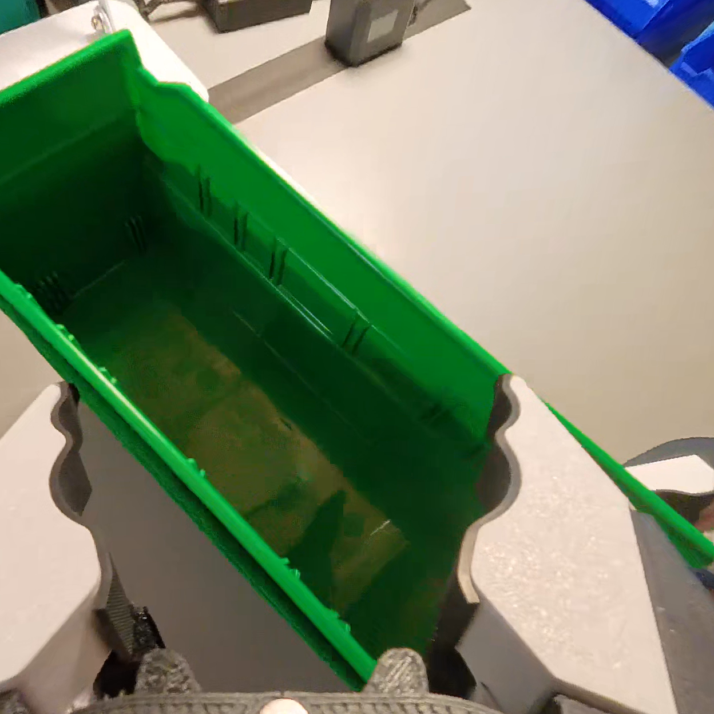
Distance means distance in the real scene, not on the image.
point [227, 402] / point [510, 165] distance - 38 cm
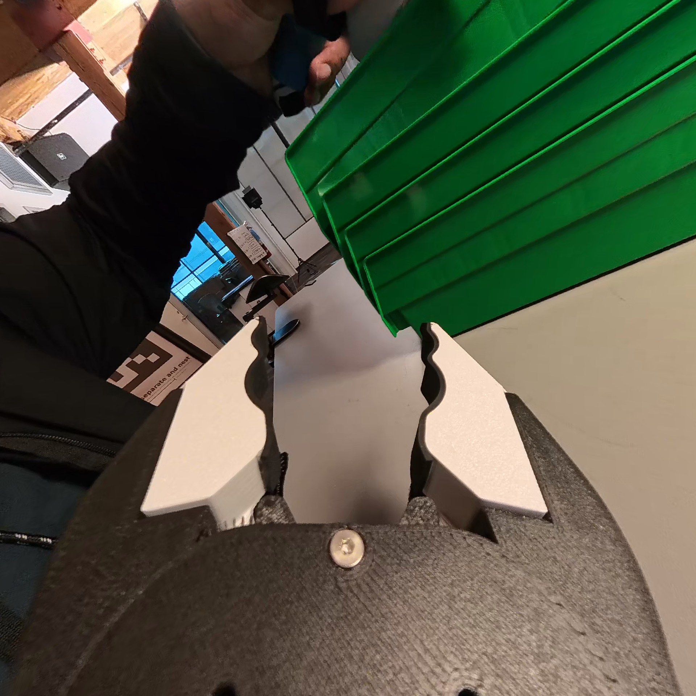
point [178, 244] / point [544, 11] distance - 38 cm
